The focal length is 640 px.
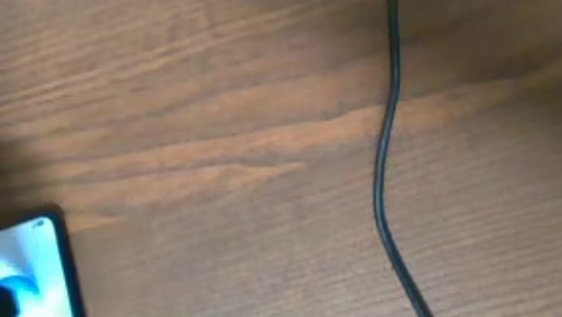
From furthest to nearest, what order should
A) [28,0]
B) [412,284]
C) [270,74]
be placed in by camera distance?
[28,0] > [270,74] > [412,284]

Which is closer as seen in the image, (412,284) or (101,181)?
(412,284)

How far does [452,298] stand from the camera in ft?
1.023

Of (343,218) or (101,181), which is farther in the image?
(101,181)

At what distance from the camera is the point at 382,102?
0.337 metres

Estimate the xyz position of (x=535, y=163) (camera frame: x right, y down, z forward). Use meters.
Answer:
(0.123, 0.003, 0.318)

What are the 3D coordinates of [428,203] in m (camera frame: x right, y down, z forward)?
(0.073, 0.022, 0.323)

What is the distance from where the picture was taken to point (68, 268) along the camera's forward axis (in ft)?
1.126

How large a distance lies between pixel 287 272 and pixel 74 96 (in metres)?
0.160

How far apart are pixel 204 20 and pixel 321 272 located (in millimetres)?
154

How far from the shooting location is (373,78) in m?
0.340

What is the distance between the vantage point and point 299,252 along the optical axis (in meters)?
0.328

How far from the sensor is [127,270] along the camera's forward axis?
1.121 feet

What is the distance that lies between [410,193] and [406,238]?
2.3cm

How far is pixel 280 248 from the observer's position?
1.084 feet

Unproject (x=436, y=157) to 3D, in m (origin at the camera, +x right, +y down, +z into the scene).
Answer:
(0.077, 0.000, 0.326)

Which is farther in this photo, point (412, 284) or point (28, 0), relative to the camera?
point (28, 0)

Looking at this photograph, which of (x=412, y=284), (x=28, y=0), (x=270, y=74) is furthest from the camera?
(x=28, y=0)

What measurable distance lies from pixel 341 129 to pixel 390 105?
28mm

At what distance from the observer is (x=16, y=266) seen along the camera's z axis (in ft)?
1.127

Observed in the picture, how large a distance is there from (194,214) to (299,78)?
0.092 meters

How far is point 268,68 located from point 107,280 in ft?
0.472

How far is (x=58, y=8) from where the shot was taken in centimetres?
38.1
